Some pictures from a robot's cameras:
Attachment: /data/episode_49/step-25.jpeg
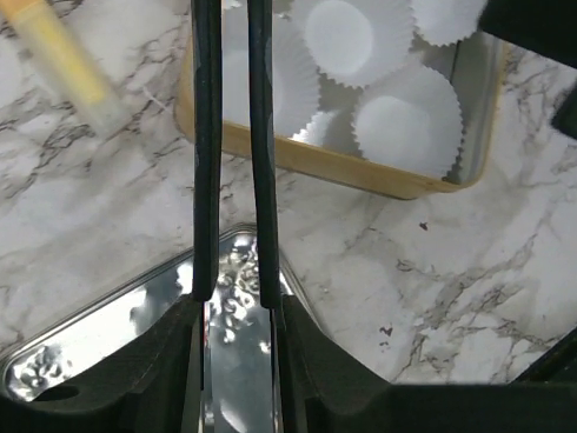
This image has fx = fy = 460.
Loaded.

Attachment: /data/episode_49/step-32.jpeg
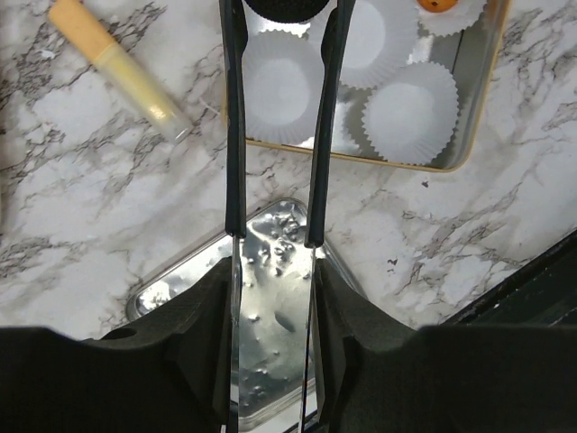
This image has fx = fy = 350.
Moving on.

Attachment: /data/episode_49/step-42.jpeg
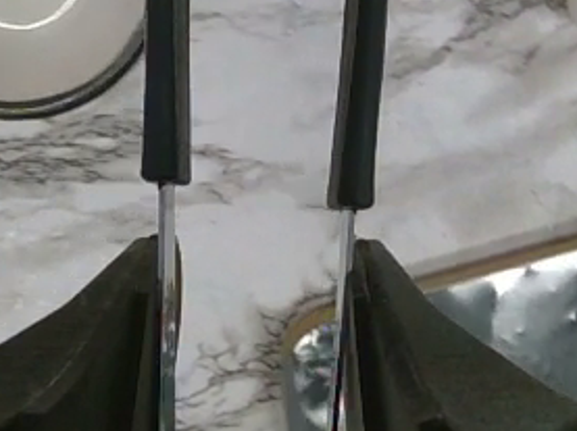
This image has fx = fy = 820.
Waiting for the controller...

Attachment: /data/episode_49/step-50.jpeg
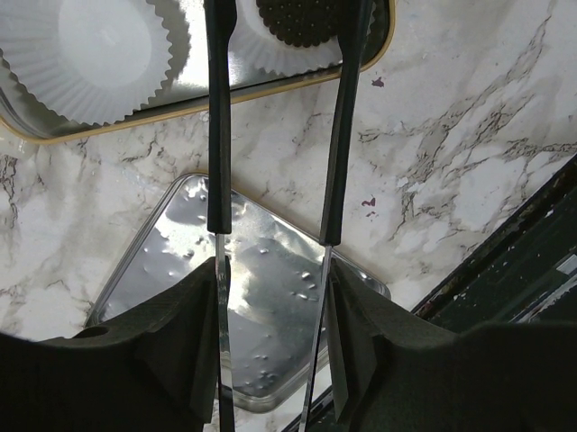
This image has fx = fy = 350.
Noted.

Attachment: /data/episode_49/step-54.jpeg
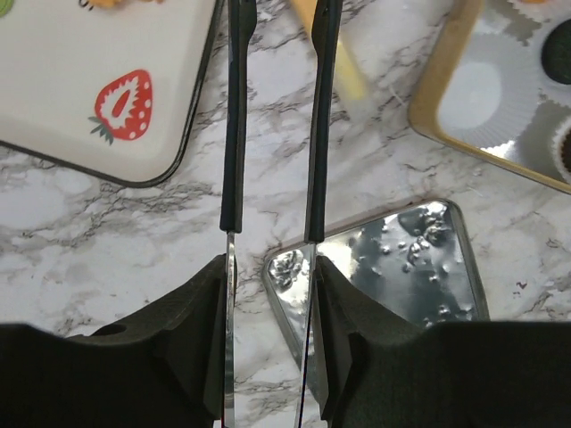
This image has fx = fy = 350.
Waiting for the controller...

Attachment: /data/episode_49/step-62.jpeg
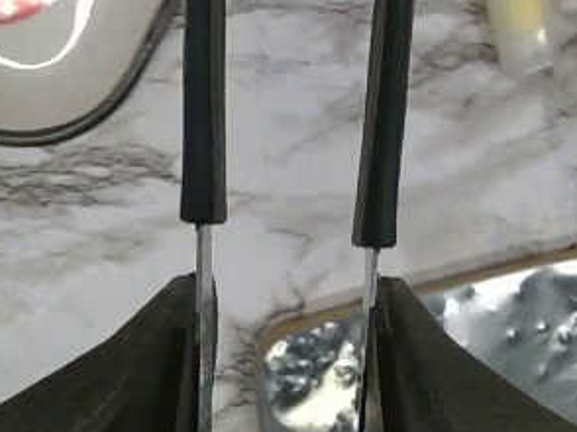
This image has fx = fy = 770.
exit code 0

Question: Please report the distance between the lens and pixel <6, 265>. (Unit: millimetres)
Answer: The depth at pixel <6, 265> is 295 millimetres.

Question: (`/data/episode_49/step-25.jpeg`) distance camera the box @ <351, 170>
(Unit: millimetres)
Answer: The range from the camera to the box @ <351, 170> is 276 millimetres.

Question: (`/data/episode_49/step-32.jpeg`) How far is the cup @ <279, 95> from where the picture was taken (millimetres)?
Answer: The camera is separated from the cup @ <279, 95> by 278 millimetres.

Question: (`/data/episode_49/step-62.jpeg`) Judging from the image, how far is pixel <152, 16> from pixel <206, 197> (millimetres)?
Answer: The actual distance between pixel <152, 16> and pixel <206, 197> is close to 156 millimetres.

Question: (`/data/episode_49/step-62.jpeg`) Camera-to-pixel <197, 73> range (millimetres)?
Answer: Relative to the camera, pixel <197, 73> sits at a depth of 119 millimetres.

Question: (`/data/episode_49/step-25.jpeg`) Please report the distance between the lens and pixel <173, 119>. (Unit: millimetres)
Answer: Pixel <173, 119> sits 284 millimetres from the camera.

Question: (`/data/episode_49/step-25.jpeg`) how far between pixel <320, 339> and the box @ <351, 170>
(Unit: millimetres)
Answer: Straight-line distance, pixel <320, 339> to the box @ <351, 170>: 186 millimetres.

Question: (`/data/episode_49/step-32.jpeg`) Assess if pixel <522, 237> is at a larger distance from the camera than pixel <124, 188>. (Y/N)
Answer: Y.

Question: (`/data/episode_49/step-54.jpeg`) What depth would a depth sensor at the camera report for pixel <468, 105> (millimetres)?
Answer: Pixel <468, 105> lies at roughly 275 millimetres from the camera.

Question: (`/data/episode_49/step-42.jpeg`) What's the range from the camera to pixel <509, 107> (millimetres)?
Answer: The distance between the lens and pixel <509, 107> is 280 millimetres.

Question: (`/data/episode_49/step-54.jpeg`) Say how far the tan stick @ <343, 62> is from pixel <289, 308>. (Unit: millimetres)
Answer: The Euclidean distance from the tan stick @ <343, 62> to pixel <289, 308> measures 224 millimetres.

